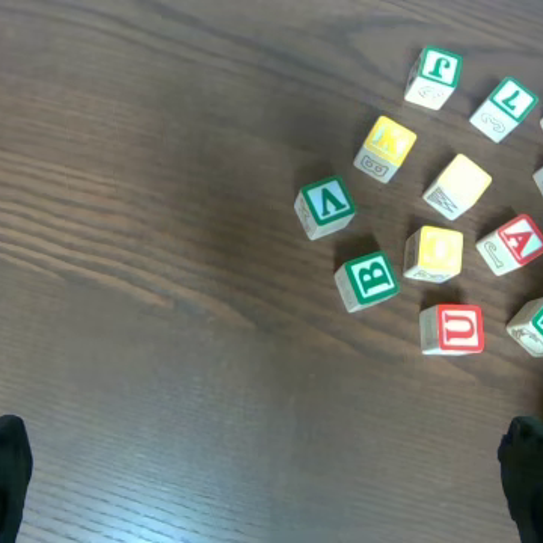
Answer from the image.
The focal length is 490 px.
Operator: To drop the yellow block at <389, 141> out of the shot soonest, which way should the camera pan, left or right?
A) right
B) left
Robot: B)
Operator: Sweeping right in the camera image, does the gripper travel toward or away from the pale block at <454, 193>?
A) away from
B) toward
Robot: B)
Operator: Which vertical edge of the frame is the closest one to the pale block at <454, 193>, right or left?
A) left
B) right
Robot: B)
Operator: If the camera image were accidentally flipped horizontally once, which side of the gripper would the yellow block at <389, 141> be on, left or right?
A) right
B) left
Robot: B)
